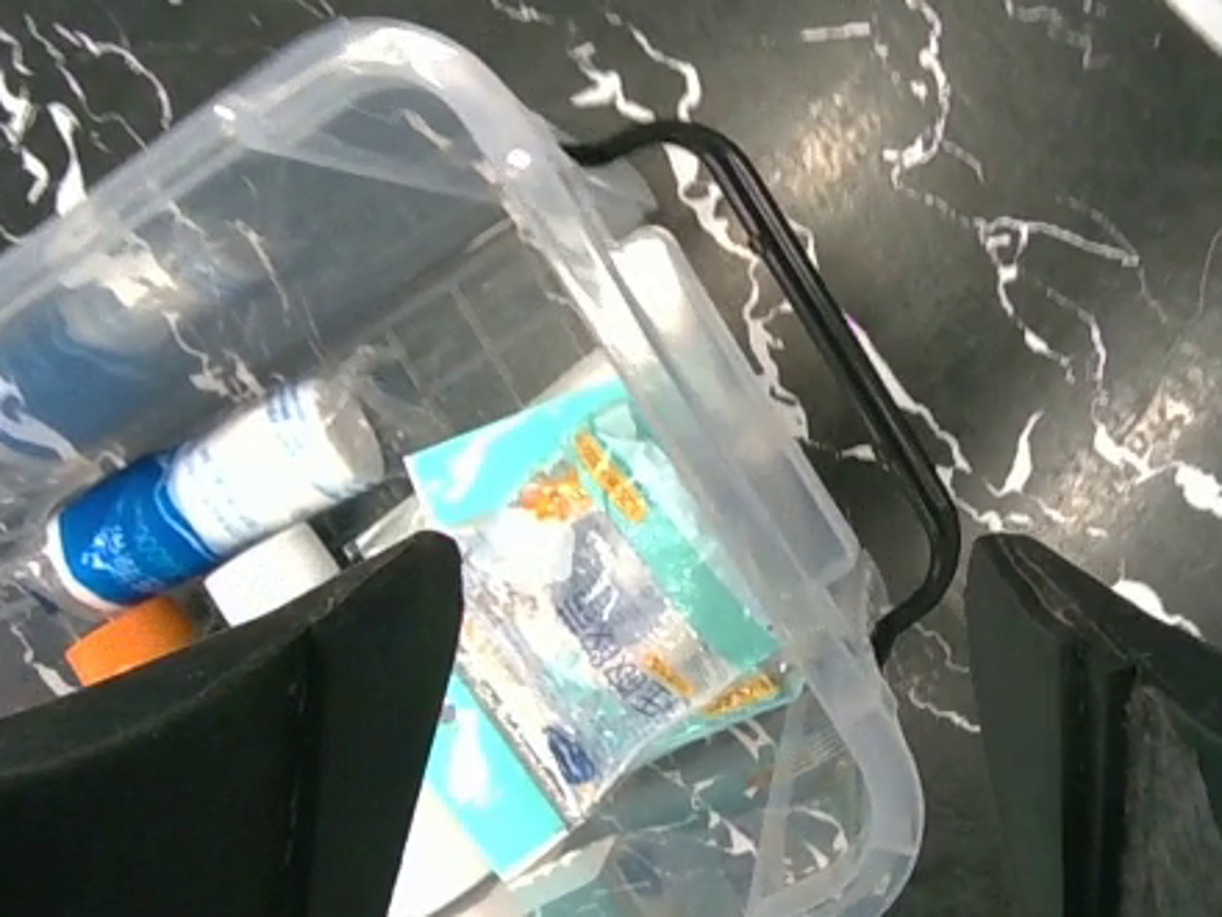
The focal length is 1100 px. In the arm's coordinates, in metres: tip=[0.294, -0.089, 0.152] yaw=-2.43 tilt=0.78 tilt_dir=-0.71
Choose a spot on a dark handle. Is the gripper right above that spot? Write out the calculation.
Dark handle: at (729, 168)
Spot straight below the gripper: (730, 529)
Offset right in the picture: about -0.020 m
Offset up in the picture: about 0.069 m
Picture right, in the arm's axes = (cos(yaw), sin(yaw)) = (cos(-2.43), sin(-2.43)) = (-0.757, -0.653)
Picture up, in the arm's axes = (-sin(yaw), cos(yaw)) = (0.653, -0.757)
Move = offset right * picture right + offset up * picture up = -0.020 * (-0.757, -0.653) + 0.069 * (0.653, -0.757) = (0.060, -0.039) m
Goal = tip + move = (0.294, -0.089) + (0.060, -0.039) = (0.354, -0.128) m
Length of the move = sqrt(0.060^2 + (-0.039)^2) = 0.072 m
Lined up (within 0.02 m)? 0.072 >= 0.02, so no
